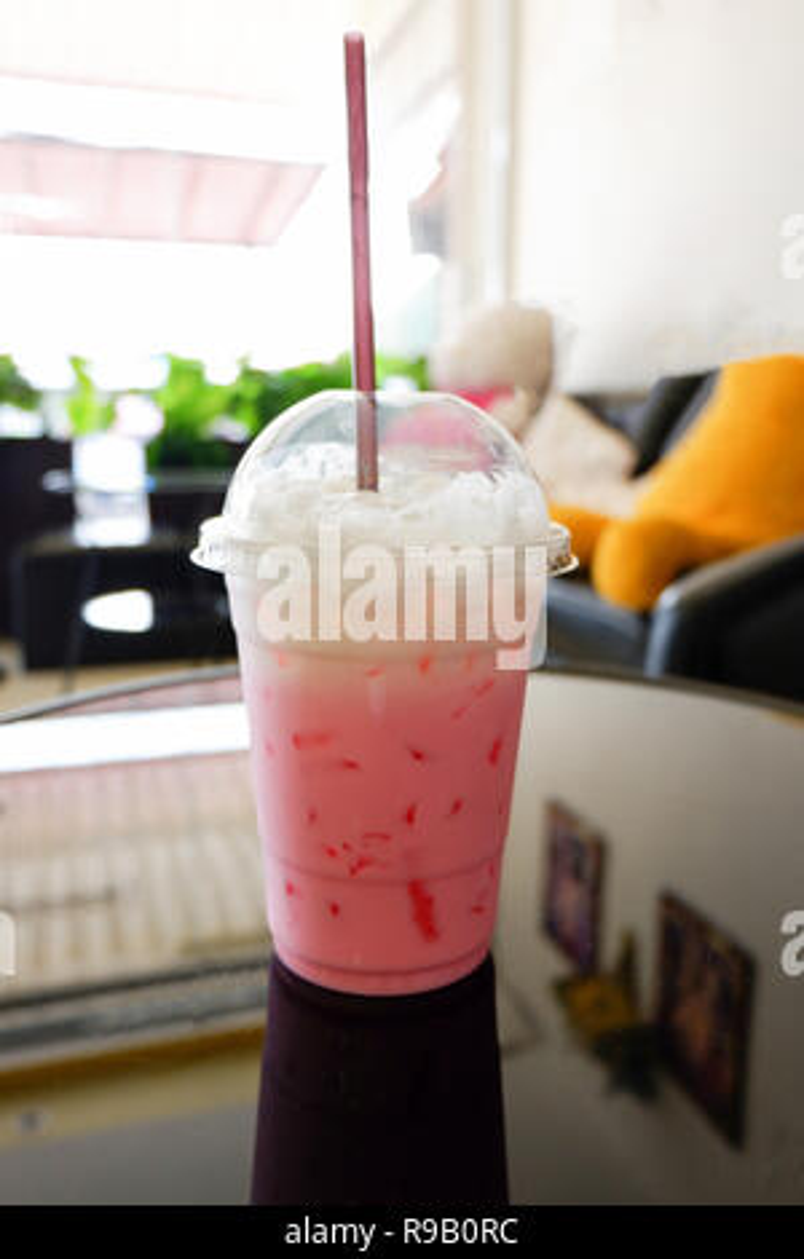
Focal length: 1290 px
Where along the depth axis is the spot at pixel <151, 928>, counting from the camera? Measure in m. Approximately 0.386 m.
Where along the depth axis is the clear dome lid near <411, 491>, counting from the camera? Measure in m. Approximately 0.333 m.
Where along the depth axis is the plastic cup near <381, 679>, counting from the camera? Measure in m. Approximately 0.330 m.
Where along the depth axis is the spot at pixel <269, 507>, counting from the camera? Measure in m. Approximately 0.336 m.
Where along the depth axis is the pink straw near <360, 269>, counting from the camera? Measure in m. Approximately 0.325 m.
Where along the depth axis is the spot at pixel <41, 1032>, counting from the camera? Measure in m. Approximately 0.334 m.
